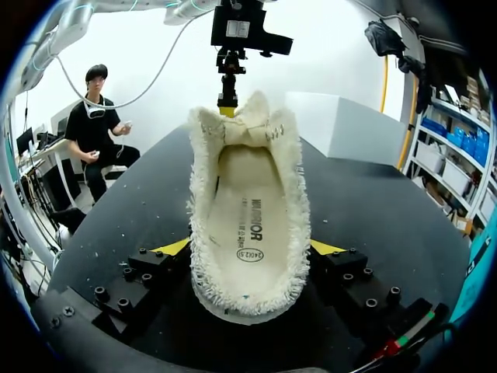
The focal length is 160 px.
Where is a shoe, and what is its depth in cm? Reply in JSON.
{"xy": [249, 203], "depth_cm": 14.3}
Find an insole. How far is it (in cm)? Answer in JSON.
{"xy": [247, 224], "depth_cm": 12.7}
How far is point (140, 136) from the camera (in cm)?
140.9
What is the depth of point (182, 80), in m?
1.17
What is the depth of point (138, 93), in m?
1.17
